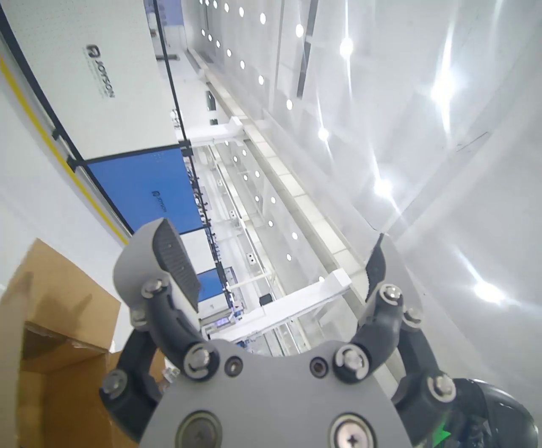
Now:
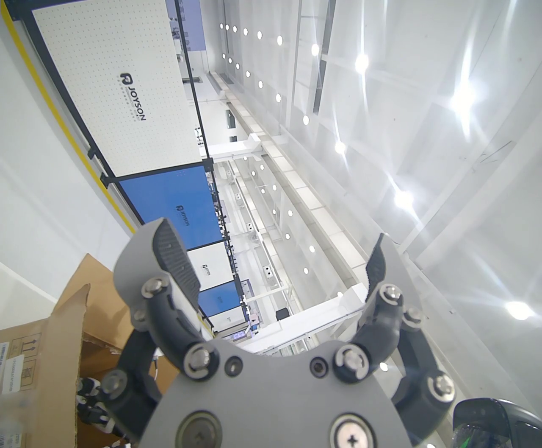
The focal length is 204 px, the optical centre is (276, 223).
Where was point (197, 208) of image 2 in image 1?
[176, 195]
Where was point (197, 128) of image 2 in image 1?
[173, 109]
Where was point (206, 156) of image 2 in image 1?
[182, 139]
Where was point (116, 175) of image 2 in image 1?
[84, 157]
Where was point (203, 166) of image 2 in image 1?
[180, 149]
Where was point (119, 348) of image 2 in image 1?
[84, 342]
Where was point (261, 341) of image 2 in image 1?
[245, 326]
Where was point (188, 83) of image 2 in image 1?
[163, 61]
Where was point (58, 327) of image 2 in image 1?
[2, 320]
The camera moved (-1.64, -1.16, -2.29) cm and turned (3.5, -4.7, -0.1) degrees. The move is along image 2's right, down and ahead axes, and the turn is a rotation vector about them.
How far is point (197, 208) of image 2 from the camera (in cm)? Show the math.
Same point in image 1: (176, 195)
Lens distortion: small
With the camera's turn undone = (176, 195) rotated by (-3.5, 4.7, 0.1) degrees = (197, 208)
Shift in x = 197 - 197 = 0 px, too small to triangulate
Depth ≈ 276.7 cm
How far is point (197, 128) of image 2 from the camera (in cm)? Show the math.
Same point in image 1: (173, 109)
Lens distortion: small
With the camera's turn undone = (173, 109) rotated by (-3.5, 4.7, 0.1) degrees = (196, 128)
Shift in x = 196 - 197 = -1 px, too small to triangulate
Depth ≈ 212.6 cm
